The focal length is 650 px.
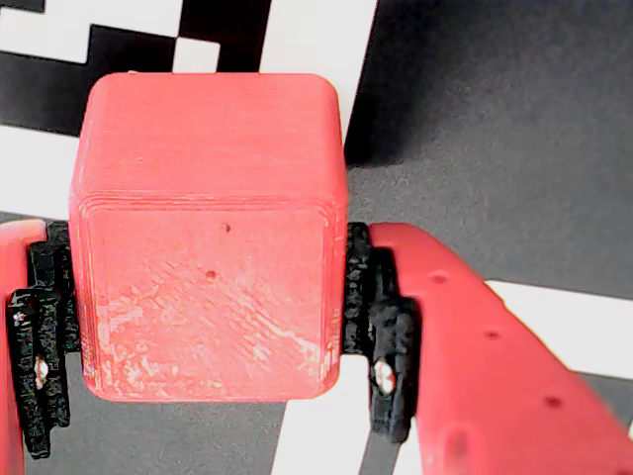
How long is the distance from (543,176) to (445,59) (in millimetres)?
14

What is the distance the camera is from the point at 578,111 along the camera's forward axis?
0.05 metres

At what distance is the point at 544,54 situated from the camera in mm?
51

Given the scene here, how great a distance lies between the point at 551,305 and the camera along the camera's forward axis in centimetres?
6.1

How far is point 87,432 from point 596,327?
0.05 meters

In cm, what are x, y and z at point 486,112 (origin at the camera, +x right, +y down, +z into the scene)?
(1.2, -1.0, 5.3)

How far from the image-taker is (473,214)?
0.188ft

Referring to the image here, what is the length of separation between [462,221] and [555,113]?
0.01 meters

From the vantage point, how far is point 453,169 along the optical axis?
5.6 centimetres

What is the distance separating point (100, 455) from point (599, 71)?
2.48 inches

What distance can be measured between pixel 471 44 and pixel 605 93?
1.2 centimetres

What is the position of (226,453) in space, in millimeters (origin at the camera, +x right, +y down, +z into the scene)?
(-12, 24, 69)

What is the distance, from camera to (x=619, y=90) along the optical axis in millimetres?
53

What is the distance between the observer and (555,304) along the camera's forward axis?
2.41 inches

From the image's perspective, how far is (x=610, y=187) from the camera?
2.21 inches

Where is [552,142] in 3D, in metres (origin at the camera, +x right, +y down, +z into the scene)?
(0.018, -0.008, 0.055)

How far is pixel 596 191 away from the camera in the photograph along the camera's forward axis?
2.22 inches

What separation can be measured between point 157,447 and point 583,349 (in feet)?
0.15
